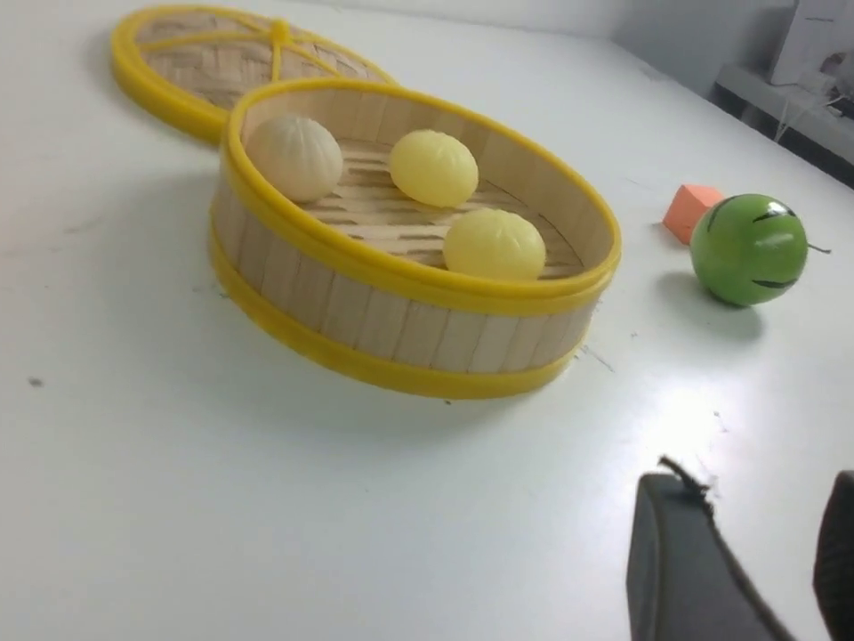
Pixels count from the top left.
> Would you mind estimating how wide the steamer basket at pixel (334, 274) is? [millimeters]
199
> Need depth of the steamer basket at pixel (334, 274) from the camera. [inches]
14.3
